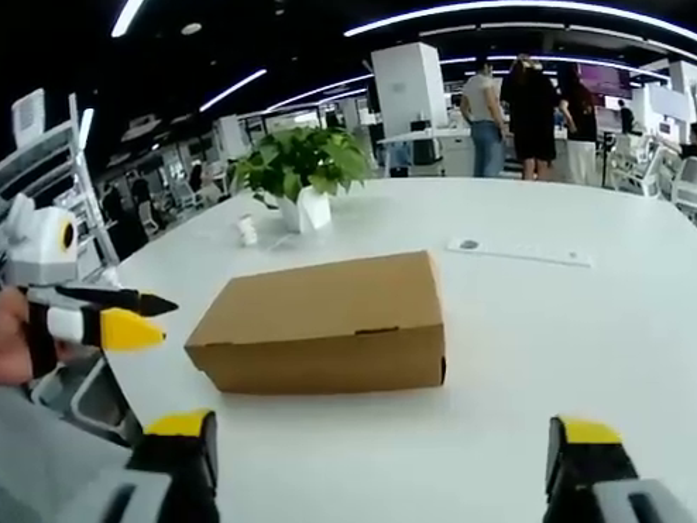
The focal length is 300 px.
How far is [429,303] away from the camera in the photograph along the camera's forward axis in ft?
0.911

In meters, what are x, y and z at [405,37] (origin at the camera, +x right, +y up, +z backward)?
(0.925, 4.273, -4.367)

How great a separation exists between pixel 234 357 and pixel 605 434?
0.329 metres

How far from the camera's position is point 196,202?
4.779 m

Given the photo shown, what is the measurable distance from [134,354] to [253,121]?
6619 millimetres

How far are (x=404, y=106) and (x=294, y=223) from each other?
529.5 cm

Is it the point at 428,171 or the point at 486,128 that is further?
the point at 428,171

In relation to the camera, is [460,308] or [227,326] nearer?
[227,326]

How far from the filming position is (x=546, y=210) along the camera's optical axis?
0.644 meters

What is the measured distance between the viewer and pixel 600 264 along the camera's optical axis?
1.285 feet

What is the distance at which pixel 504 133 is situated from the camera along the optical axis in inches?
92.78

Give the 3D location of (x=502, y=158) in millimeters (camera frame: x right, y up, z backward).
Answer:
(1510, 1060, -2555)

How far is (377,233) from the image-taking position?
71.2 cm

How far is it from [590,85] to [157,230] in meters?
6.273

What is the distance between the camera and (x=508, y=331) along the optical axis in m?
0.330

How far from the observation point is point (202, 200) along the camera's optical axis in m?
4.787

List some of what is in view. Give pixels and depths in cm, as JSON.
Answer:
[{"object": "round white table", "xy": [622, 340], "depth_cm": 24.4}, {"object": "plain brown cardboard shoe box", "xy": [322, 323], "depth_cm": 29.0}]

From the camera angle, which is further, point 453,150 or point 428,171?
point 428,171
